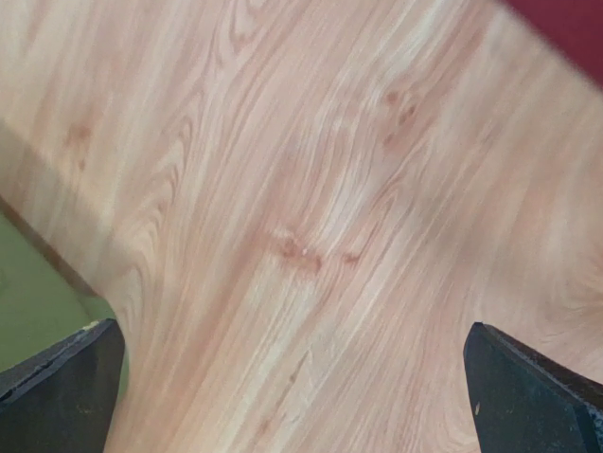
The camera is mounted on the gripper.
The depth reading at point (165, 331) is 0.377 m.
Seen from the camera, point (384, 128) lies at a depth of 0.286 m.
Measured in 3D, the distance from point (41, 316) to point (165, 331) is 0.072 m.
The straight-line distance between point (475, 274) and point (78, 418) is 0.194 m.
